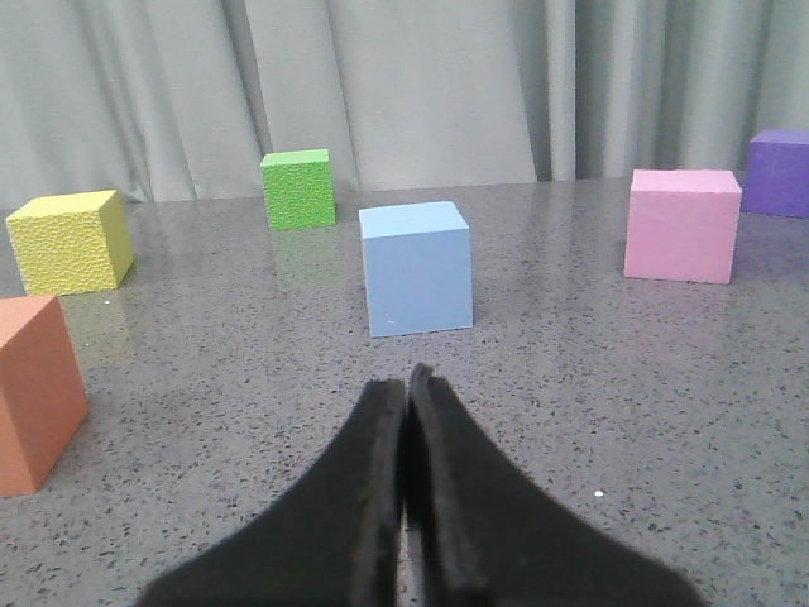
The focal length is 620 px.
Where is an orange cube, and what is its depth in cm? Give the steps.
Position in the image: (43, 401)
Edges: (44, 296), (44, 482)
Apparent size = 482 − 296 = 186 px
Physical size ≈ 7.8 cm
Distance from the camera = focal length × physical size / apparent size = 620 × 7.8 / 186 = 26.0 cm
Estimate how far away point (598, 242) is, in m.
0.485
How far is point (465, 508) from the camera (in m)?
0.072
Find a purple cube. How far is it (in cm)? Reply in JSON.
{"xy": [776, 186], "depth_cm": 50.9}
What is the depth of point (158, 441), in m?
0.275
